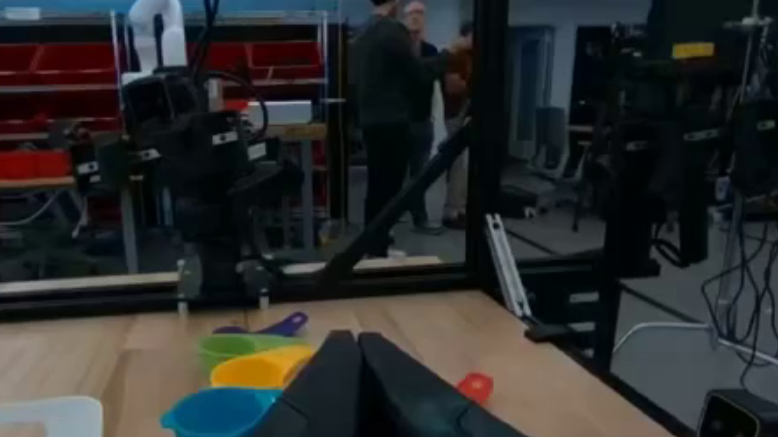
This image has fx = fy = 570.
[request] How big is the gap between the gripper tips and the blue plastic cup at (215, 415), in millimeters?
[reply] Approximately 363 mm
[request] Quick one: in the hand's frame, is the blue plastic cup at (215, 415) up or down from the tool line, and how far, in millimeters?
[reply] Down by 208 mm
